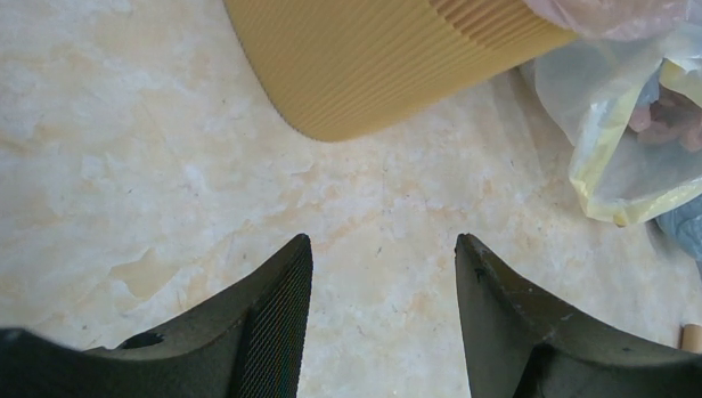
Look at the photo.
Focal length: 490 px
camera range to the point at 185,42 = 39.3 centimetres.
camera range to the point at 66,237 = 32.1 centimetres.
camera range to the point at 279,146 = 41.4 centimetres.
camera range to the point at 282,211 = 40.0 centimetres.
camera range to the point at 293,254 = 13.0 centimetres.
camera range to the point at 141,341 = 8.0 centimetres.
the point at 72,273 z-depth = 31.8 centimetres.
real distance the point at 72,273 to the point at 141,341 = 27.8 centimetres.
